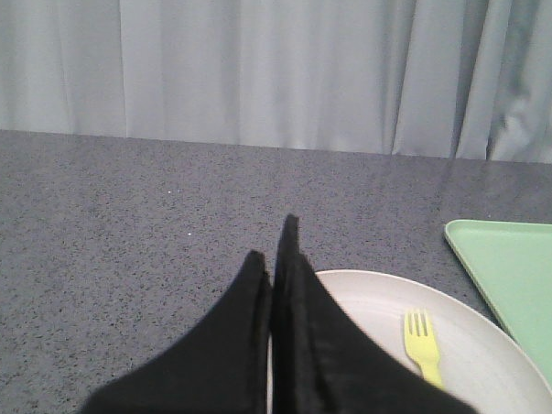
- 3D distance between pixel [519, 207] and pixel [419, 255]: 21.8 centimeters
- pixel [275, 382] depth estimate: 10.3 centimeters
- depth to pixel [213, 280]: 43.4 centimeters
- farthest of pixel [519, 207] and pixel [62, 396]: pixel [519, 207]
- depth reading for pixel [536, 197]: 64.9 centimeters
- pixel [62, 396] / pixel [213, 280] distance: 15.6 centimeters
